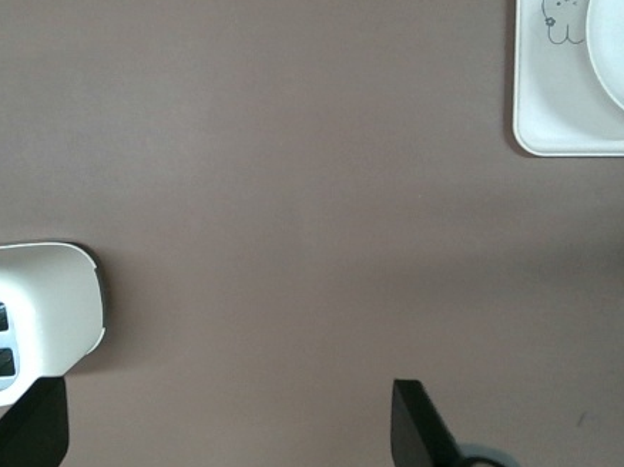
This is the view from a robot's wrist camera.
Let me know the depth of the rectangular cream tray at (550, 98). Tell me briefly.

The rectangular cream tray at (550, 98) sits about 24.3 in away.

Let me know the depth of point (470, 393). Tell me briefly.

Point (470, 393) sits about 25.8 in away.

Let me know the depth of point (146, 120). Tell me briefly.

Point (146, 120) sits about 23.6 in away.

